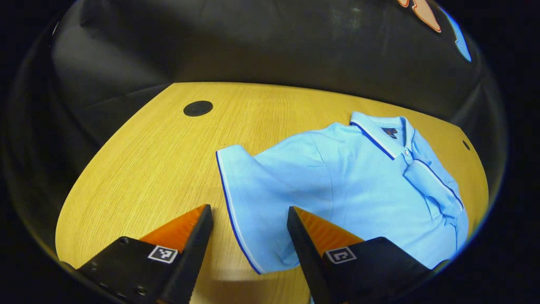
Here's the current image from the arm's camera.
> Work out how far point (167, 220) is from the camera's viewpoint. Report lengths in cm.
12.4
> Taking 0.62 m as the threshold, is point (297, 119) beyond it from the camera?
no
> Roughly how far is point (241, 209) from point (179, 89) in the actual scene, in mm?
331
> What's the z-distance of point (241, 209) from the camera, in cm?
13.5
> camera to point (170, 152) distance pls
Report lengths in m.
0.185
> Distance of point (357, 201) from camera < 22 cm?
yes
